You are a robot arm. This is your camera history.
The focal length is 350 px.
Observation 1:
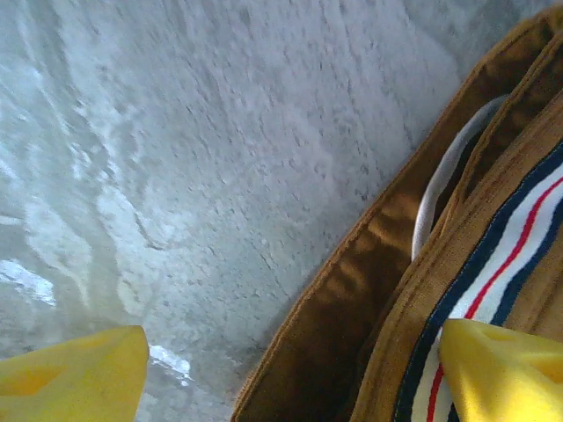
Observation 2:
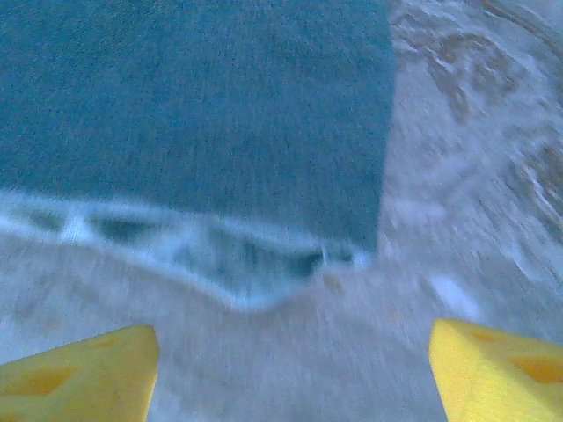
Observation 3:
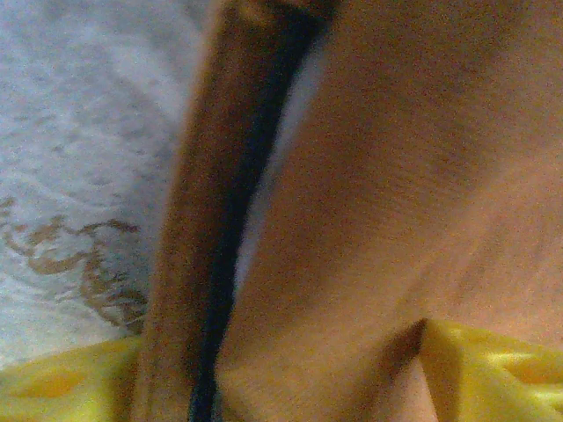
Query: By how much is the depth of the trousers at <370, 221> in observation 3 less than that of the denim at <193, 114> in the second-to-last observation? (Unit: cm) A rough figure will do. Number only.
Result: 5
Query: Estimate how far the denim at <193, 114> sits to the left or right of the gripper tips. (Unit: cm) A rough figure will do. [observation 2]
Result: 4 left
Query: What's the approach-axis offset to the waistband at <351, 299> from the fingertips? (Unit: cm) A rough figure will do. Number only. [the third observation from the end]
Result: 3
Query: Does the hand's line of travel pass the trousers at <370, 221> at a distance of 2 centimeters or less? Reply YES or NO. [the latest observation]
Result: NO
